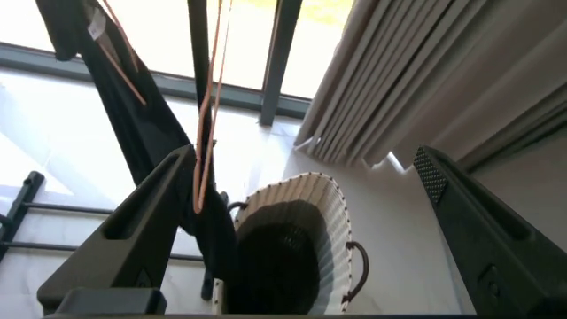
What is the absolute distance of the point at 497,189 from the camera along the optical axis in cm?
110.6

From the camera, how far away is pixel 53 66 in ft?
4.229

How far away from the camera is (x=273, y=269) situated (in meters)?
0.964

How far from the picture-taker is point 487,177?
3.801 ft
